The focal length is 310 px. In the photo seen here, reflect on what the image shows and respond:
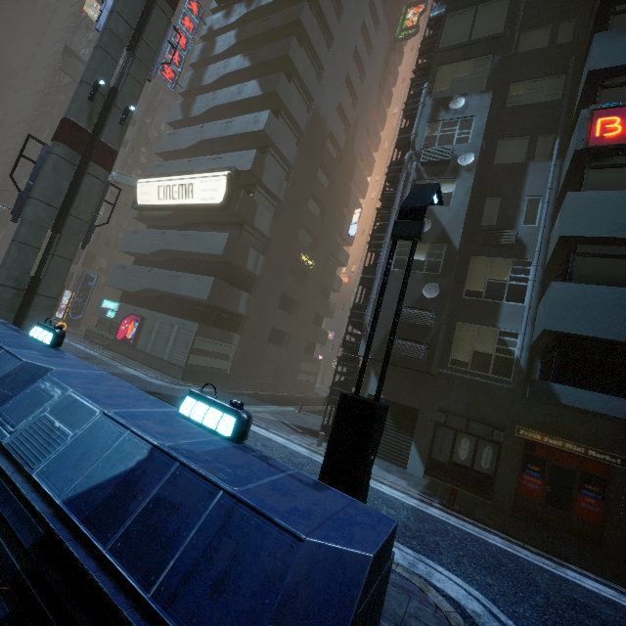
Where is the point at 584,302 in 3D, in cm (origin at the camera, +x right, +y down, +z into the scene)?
(778, -29, 897)

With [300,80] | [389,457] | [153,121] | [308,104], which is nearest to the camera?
[389,457]

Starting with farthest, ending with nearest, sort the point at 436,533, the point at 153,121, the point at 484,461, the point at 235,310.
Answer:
the point at 153,121
the point at 235,310
the point at 484,461
the point at 436,533

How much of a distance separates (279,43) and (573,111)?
777 inches

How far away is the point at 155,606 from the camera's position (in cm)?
238

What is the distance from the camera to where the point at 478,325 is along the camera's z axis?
12.9 meters

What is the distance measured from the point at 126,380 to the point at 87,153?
10.3 meters

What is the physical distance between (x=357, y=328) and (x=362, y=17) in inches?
1241

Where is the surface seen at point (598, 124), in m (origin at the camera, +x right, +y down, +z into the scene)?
(9.05, -5.97, 9.93)

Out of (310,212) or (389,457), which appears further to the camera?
(310,212)

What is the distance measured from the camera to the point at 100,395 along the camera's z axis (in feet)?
15.5

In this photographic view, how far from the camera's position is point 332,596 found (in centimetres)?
234

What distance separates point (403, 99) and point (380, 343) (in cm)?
5294

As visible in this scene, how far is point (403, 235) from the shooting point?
4.93m

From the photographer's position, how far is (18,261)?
40.2 ft

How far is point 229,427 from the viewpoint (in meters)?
4.31

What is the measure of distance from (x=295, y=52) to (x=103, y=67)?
14.1 metres

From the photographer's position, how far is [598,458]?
10.1 meters

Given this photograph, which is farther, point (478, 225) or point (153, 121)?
point (153, 121)

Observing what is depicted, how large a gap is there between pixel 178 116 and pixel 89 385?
94.9 ft

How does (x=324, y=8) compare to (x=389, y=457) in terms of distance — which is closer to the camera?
(x=389, y=457)

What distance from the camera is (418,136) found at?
1463 centimetres

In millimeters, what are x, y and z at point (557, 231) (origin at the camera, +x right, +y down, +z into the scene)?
(8223, -2752, 10547)
